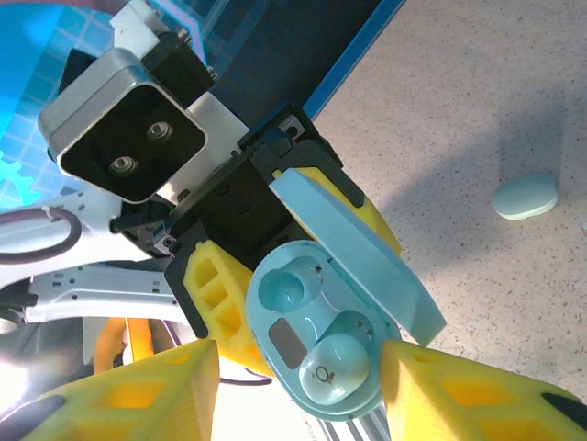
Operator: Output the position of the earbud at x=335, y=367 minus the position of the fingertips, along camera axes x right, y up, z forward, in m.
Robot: (0.010, -0.005, 0.005)
